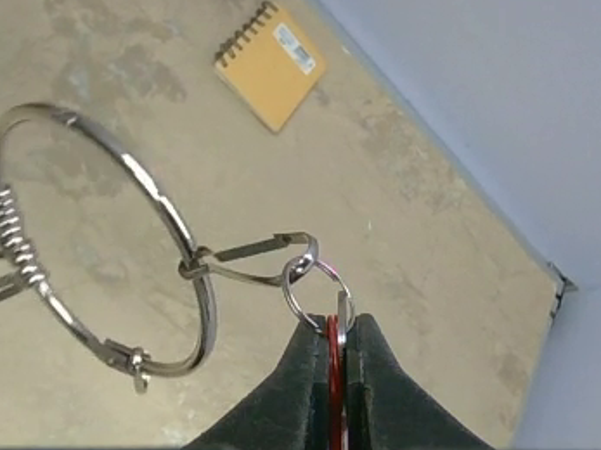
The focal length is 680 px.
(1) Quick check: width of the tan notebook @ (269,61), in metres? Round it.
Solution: About 0.09 metres
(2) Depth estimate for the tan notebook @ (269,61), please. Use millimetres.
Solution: About 623 millimetres
